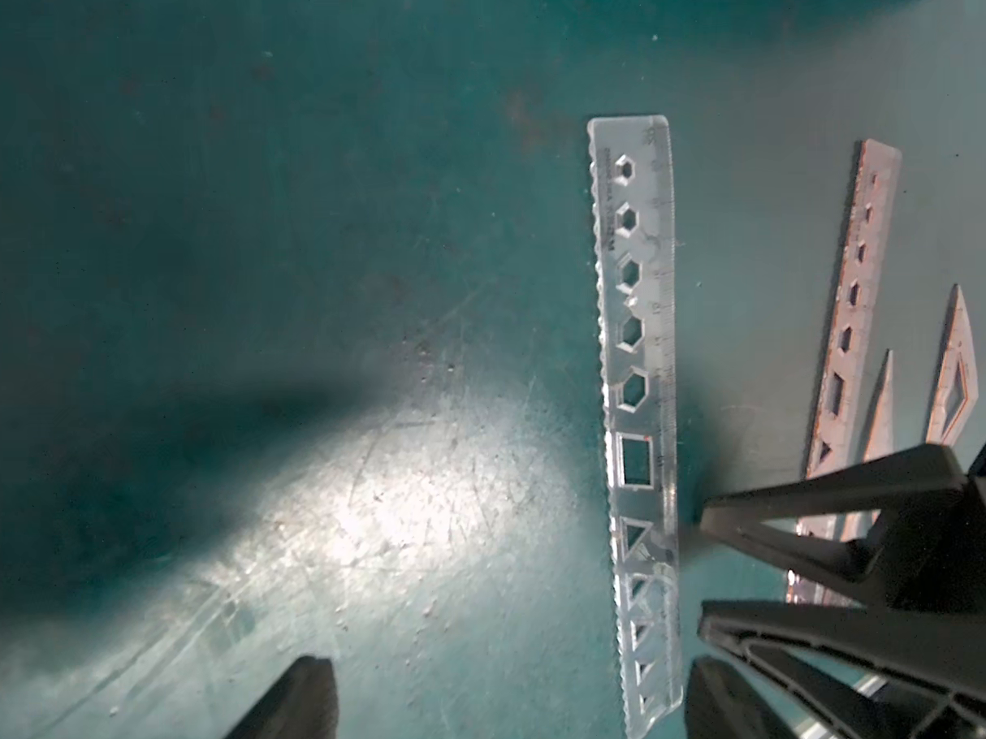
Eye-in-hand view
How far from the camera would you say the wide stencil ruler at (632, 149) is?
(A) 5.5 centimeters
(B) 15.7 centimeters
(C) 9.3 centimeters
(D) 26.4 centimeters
(B) 15.7 centimeters

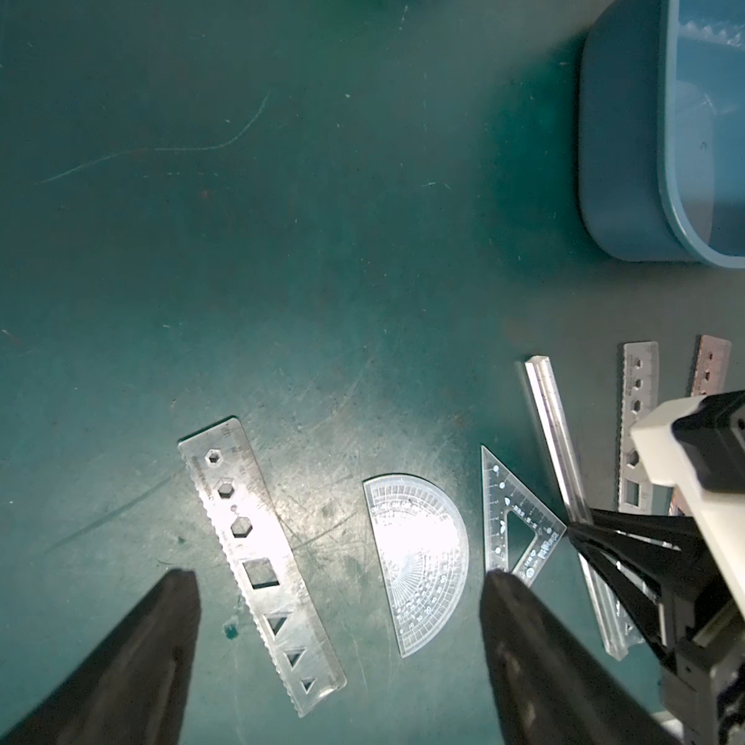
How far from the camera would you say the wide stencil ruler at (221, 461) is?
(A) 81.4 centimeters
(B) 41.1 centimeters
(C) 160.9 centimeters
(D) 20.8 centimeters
(D) 20.8 centimeters

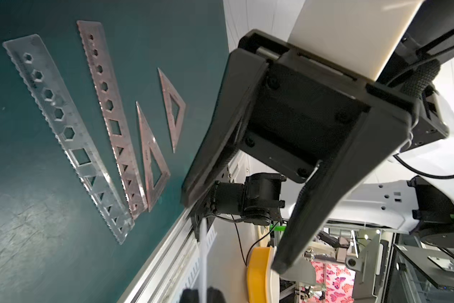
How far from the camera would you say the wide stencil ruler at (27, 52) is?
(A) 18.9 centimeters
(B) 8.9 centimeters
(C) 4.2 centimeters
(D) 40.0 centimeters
(A) 18.9 centimeters

